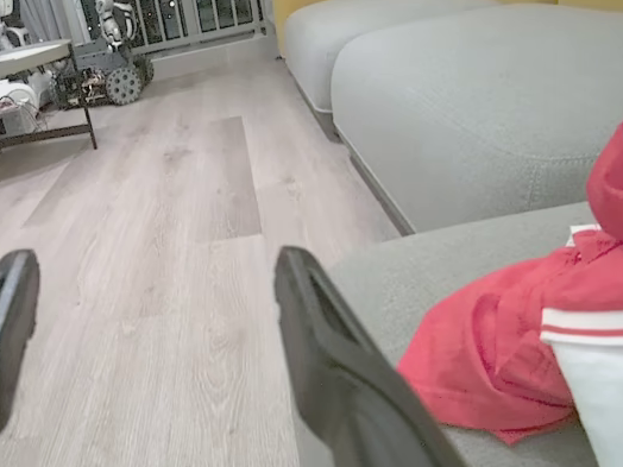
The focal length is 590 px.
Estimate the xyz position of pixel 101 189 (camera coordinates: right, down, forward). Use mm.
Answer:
(-685, -137, 1902)

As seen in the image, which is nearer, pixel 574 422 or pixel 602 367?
pixel 602 367

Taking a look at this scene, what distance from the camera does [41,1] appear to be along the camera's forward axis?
3370mm

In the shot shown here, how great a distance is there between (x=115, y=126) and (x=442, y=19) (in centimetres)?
165.6

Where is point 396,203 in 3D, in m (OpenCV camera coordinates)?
(0.157, -0.059, 1.235)

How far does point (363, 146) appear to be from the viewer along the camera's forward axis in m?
1.462

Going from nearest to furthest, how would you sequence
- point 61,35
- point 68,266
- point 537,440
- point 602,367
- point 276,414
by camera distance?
point 602,367 < point 537,440 < point 276,414 < point 68,266 < point 61,35

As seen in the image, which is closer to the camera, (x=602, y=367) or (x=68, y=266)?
(x=602, y=367)

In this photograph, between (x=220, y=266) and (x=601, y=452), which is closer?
(x=601, y=452)

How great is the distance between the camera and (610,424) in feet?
0.987

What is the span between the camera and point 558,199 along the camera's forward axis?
75.5cm

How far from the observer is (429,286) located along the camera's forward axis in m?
0.509

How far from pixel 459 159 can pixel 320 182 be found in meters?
0.819

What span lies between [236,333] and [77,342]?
1.025ft

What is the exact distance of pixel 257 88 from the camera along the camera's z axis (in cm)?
292.2

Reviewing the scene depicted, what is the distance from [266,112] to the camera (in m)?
2.451

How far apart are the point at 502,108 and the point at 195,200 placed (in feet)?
3.255

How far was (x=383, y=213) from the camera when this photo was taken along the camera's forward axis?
1472mm

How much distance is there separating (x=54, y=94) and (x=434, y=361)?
3.439 metres

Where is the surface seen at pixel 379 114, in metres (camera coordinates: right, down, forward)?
(0.135, -0.240, 1.267)

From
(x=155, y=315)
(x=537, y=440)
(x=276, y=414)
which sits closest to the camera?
(x=537, y=440)

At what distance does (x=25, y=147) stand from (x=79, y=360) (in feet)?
6.088

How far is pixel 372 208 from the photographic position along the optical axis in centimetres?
149.2
